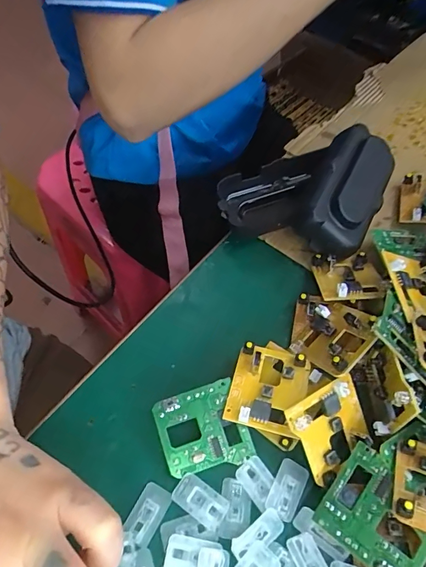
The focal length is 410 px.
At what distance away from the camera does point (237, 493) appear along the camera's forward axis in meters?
0.21

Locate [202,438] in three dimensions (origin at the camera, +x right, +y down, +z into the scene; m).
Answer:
(-0.006, 0.084, 0.220)

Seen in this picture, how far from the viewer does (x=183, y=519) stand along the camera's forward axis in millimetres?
208

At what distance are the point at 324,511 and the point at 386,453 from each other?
4.1 cm

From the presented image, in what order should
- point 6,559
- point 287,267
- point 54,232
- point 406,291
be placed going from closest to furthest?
point 6,559, point 406,291, point 287,267, point 54,232

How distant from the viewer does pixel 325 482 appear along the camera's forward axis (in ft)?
0.67

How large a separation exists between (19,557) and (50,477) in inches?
1.34

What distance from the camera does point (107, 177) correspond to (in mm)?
515

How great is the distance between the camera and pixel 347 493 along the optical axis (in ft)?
0.65

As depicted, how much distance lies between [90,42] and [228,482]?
0.30 metres

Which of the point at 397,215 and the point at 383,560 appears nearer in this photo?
the point at 383,560

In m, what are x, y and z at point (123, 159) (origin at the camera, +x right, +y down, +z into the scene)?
(-0.110, -0.151, 0.499)

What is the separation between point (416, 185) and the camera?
0.31 meters

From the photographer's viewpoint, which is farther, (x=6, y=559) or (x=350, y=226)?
(x=350, y=226)

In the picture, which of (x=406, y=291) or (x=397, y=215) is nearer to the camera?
(x=406, y=291)

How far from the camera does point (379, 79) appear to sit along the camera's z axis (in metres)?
0.40

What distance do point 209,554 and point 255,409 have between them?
0.233 feet

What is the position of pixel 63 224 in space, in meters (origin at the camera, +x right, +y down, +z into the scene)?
(-0.273, -0.108, 0.747)

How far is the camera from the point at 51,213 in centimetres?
76.3

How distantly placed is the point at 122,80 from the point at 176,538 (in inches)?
11.22

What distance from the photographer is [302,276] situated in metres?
0.29

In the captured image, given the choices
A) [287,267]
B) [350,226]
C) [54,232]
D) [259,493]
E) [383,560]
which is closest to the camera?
[383,560]

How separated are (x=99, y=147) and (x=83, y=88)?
0.225 ft
